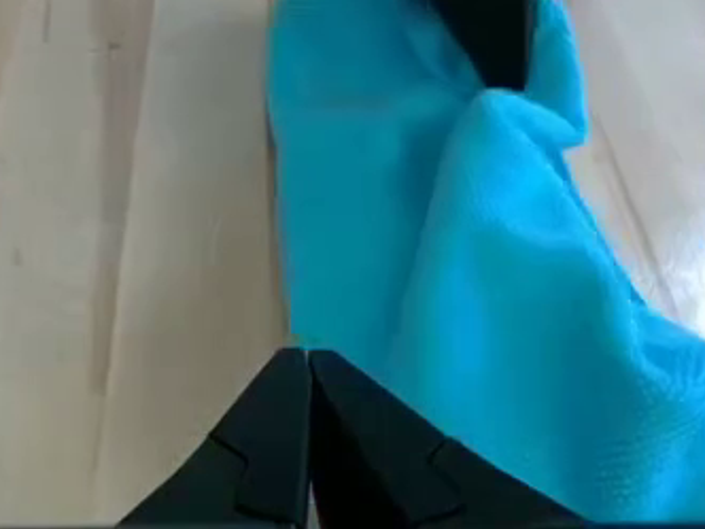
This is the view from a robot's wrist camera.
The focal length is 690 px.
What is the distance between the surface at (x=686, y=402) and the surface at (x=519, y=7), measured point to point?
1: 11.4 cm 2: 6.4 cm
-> 1
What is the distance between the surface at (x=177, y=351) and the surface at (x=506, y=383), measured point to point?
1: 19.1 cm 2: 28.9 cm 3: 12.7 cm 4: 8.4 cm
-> 4
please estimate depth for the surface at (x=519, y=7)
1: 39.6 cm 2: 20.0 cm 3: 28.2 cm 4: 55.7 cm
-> 2
